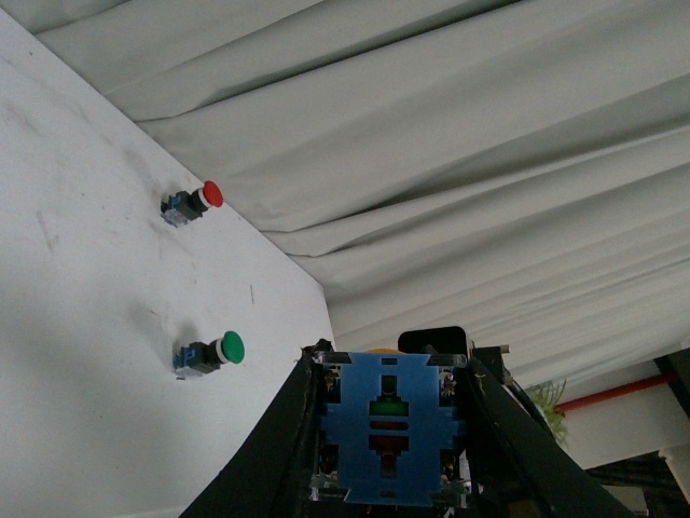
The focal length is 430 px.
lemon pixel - Not in the image
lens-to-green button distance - 0.463 metres
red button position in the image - column 194, row 201
